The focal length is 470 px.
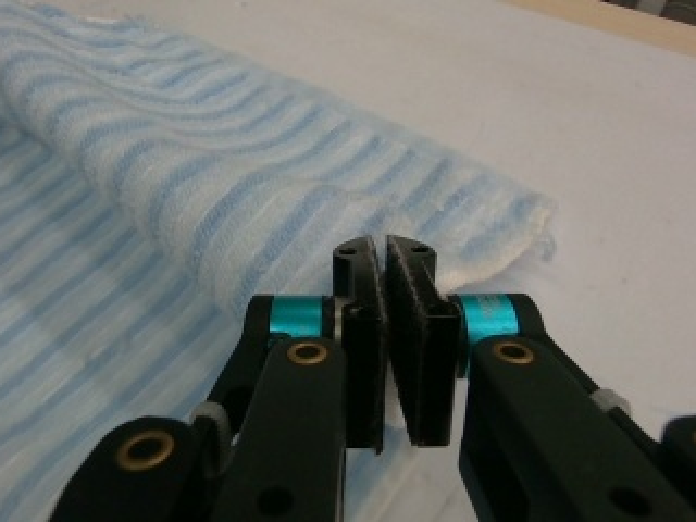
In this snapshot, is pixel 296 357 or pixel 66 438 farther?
pixel 66 438

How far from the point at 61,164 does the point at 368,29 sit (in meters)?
0.187

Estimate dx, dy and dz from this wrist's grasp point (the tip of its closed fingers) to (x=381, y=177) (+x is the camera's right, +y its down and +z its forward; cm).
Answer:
(1.0, -4.4, 9.8)

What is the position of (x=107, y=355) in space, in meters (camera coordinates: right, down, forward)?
(-0.086, 0.034, 0.166)

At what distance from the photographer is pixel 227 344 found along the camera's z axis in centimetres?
16.7

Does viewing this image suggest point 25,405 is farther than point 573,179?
No

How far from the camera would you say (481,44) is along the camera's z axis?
27.1 cm

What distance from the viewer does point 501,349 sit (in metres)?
0.071

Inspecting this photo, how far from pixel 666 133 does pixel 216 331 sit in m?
0.220

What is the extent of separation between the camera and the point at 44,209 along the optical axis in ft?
0.679

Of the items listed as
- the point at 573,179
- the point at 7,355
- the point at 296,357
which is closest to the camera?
the point at 296,357

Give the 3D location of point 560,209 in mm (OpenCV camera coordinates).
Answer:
(88, -21, 199)

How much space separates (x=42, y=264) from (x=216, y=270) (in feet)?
0.292

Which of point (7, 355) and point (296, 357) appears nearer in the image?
point (296, 357)

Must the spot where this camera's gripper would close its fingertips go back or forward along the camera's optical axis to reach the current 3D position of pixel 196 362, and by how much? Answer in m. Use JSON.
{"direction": "forward", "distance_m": 0.051}

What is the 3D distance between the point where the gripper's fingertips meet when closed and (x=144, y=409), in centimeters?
9.4

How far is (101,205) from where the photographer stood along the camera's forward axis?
8.18 inches

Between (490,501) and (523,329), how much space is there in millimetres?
27

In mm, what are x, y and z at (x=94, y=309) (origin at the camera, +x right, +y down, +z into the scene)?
(-97, 19, 177)

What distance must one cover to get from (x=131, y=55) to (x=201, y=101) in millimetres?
56

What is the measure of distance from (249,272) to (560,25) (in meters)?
0.249

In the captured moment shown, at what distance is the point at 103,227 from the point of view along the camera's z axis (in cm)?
20.0

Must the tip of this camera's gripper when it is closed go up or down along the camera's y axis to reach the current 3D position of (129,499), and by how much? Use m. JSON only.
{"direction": "down", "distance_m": 0.017}

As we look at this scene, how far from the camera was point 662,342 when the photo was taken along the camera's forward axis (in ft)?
0.539

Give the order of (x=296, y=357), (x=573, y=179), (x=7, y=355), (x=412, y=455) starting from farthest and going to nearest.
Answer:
(x=573, y=179) → (x=7, y=355) → (x=412, y=455) → (x=296, y=357)

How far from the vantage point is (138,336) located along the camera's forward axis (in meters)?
0.170

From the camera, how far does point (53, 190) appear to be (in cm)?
21.4
